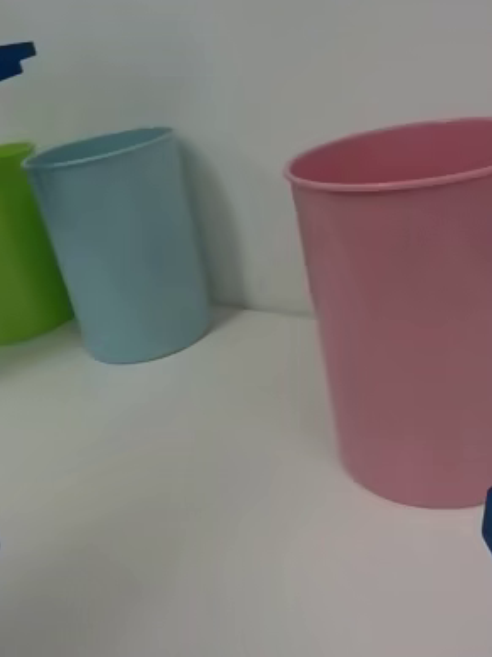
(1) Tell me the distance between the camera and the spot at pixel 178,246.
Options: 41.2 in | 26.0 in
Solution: 26.0 in
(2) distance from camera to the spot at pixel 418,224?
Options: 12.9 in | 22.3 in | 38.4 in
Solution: 12.9 in
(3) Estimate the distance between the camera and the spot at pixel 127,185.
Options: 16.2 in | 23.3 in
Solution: 23.3 in
